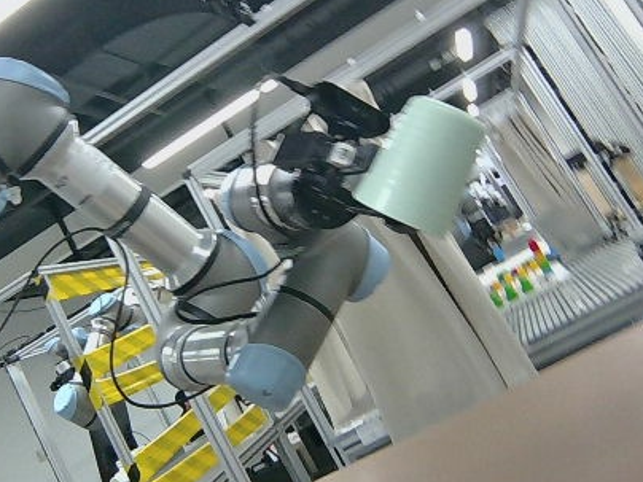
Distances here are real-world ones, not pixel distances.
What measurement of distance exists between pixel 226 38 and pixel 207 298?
78.8 centimetres

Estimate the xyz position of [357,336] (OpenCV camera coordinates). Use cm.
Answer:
(10.1, 27.4, 216.5)

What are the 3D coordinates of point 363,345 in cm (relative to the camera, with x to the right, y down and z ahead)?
(11.9, 30.0, 215.6)

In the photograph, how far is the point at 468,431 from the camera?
133.1 centimetres

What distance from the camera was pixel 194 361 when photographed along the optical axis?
3.014 feet

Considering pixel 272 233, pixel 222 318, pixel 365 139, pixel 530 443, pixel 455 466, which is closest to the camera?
pixel 365 139

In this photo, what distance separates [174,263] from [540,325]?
148.4cm

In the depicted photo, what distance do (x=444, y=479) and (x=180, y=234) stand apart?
53.6cm

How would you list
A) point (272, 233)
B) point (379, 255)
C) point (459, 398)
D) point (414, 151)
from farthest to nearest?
point (459, 398), point (379, 255), point (272, 233), point (414, 151)

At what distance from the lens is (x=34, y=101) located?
0.952m

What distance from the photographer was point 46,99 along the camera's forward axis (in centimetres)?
96.7

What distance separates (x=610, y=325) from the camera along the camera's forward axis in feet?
6.603

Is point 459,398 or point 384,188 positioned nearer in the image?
point 384,188

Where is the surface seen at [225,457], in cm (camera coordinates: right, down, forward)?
(-20.9, 46.7, 161.6)

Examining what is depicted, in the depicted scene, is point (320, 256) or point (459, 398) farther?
point (459, 398)

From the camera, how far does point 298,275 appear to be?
0.856 metres

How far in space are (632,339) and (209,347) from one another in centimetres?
81.1

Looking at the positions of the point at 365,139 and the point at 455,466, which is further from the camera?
the point at 455,466

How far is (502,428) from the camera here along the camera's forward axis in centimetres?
124.1

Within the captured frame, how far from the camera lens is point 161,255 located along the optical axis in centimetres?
100.3

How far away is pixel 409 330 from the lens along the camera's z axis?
2097 millimetres

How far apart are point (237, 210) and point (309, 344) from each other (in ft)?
0.564

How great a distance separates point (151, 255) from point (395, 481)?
58.5 cm
